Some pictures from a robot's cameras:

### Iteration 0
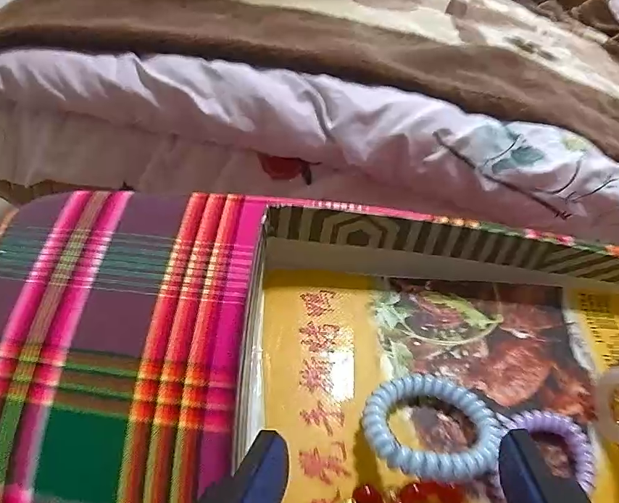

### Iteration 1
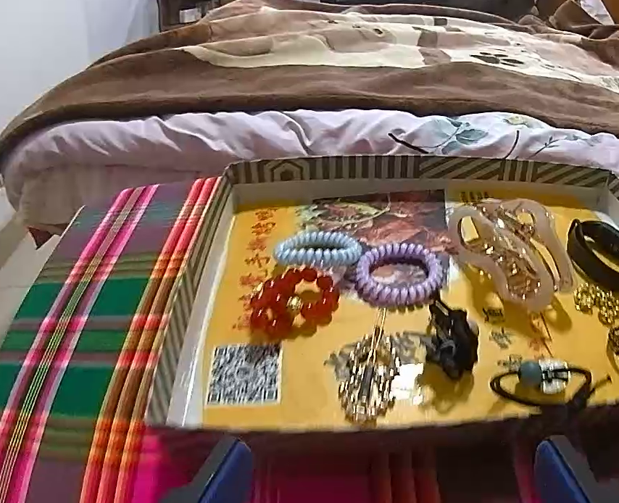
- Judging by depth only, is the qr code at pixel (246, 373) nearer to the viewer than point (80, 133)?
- Yes
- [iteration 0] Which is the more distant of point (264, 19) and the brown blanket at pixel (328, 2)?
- The brown blanket at pixel (328, 2)
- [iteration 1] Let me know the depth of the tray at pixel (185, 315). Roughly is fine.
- 23 centimetres
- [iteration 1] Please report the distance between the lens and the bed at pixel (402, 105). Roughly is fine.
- 68 centimetres
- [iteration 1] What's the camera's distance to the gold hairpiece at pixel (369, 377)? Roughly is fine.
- 21 centimetres
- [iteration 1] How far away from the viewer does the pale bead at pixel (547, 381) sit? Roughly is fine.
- 19 centimetres
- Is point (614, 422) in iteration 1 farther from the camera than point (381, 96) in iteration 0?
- No
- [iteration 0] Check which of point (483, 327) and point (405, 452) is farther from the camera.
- Point (483, 327)
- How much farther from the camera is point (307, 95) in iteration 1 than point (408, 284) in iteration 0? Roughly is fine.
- 48 centimetres
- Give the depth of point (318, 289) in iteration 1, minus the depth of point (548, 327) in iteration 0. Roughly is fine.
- 5 centimetres
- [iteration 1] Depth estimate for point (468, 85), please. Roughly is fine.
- 79 centimetres
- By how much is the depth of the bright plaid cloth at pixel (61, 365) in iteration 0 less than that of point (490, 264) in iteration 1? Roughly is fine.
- 9 centimetres
